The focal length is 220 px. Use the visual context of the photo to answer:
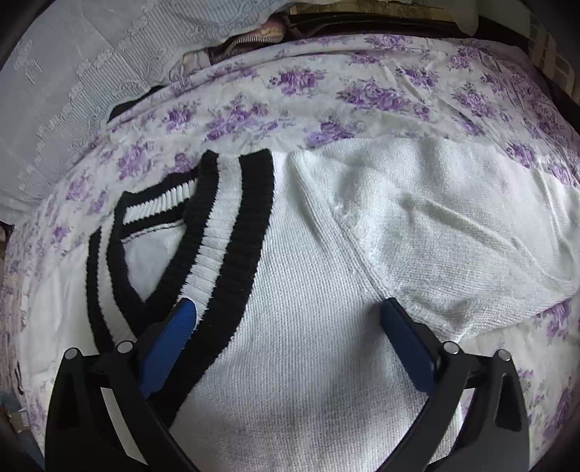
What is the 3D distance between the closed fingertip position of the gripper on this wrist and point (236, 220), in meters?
0.06

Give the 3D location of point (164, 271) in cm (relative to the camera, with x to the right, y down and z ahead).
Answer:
(-8.6, 2.3, 13.9)

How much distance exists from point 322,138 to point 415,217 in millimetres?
106

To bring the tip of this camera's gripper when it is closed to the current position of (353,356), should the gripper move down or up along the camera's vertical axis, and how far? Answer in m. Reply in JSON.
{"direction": "down", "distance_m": 0.019}

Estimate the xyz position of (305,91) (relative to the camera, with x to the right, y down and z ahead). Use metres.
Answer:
(0.020, -0.161, 0.206)

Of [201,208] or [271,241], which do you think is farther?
[201,208]

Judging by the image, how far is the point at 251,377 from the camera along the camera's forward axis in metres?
0.09

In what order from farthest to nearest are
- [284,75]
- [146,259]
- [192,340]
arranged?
[284,75] → [146,259] → [192,340]

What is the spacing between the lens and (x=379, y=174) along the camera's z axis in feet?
0.44

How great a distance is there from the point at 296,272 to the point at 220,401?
0.08 metres

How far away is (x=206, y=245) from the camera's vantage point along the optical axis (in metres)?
0.14

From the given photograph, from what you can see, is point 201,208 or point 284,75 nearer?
point 201,208

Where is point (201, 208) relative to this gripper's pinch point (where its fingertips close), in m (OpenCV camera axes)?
(-0.063, -0.057, 0.026)

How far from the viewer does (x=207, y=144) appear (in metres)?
0.21

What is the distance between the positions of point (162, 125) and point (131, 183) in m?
0.09

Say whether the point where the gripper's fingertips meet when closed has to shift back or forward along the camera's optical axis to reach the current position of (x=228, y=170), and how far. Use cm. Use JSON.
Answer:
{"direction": "forward", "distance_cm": 3.4}

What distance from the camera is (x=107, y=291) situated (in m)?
0.14

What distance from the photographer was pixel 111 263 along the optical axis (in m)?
0.16

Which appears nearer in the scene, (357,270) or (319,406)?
(319,406)

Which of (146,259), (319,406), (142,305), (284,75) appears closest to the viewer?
(319,406)

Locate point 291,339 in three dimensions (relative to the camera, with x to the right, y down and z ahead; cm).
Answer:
(0.2, 4.8, 9.8)

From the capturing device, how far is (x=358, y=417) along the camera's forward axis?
2.82 inches

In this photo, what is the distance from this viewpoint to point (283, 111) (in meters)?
0.21

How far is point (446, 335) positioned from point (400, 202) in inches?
3.25

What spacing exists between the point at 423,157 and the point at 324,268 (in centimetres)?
11.6

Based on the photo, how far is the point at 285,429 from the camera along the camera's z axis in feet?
0.24

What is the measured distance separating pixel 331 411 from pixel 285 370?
0.03m
